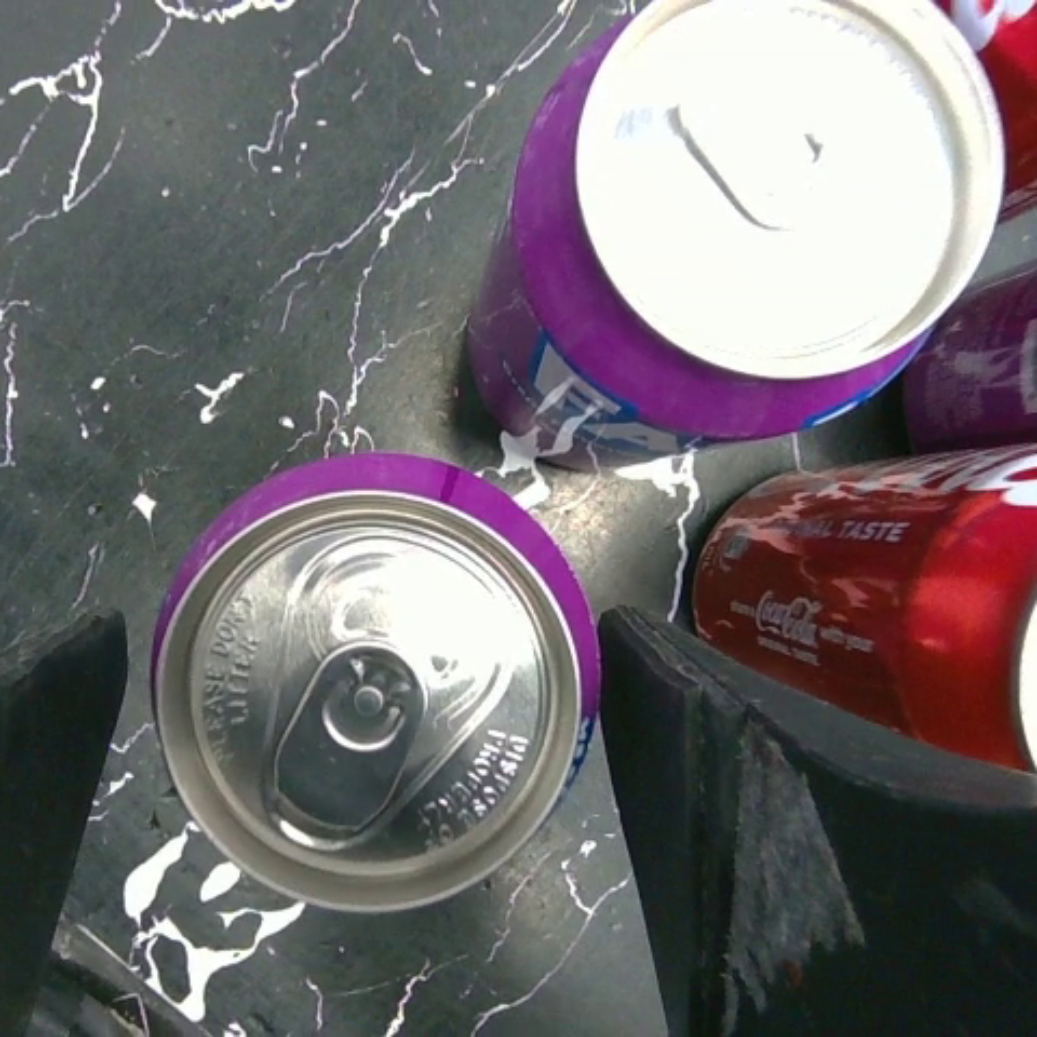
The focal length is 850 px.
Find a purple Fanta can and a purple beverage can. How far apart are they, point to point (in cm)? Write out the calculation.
Purple Fanta can: at (759, 184), depth ≈ 10.6 cm
Purple beverage can: at (374, 649), depth ≈ 11.0 cm
Offset in the image plane ≈ 7.6 cm
Depth offset = 11.0 - 10.6 = 0.4 cm
Straight-line distance = √(offset in the image plane² + depth offset²) = √(7.6² + 0.4²) = 7.6 cm
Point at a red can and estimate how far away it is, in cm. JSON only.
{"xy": [917, 593], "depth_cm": 12.3}
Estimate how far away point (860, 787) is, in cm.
7.0
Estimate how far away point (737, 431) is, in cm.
12.1
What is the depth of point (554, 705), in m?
0.113
